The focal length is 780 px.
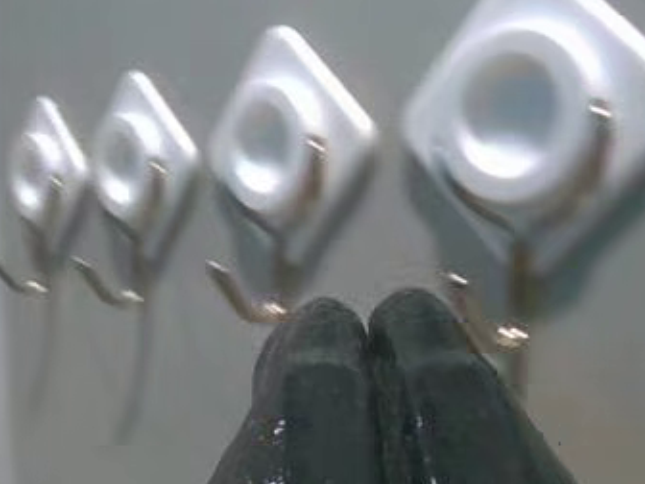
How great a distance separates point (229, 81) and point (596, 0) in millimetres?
100

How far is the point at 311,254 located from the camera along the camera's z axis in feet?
0.59

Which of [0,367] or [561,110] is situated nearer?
[561,110]

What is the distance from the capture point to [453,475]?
0.06 metres

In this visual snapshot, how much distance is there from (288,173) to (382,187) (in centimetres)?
2.5

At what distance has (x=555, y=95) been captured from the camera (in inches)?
5.06

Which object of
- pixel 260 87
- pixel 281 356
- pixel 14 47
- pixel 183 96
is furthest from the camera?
pixel 14 47

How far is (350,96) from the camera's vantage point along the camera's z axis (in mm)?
170

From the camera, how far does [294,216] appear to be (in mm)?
185

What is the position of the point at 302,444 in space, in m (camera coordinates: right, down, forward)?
(-0.002, 0.017, 0.065)

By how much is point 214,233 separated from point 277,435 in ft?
0.48

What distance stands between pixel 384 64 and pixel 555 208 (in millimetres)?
50

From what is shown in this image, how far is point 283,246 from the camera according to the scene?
0.619 feet

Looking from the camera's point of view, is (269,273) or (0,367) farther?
(0,367)

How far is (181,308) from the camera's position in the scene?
22.2 cm

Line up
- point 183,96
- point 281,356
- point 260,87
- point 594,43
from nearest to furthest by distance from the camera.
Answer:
point 281,356
point 594,43
point 260,87
point 183,96

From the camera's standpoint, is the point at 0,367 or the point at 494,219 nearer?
the point at 494,219

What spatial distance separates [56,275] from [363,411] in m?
0.23

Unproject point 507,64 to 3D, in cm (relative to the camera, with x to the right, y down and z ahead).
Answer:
(3.2, -3.0, 13.6)

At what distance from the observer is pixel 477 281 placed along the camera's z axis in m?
0.15

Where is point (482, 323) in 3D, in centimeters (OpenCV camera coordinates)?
(3.0, 1.6, 14.8)

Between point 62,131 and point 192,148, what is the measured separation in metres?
0.08

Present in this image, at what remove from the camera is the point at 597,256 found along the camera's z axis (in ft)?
0.43
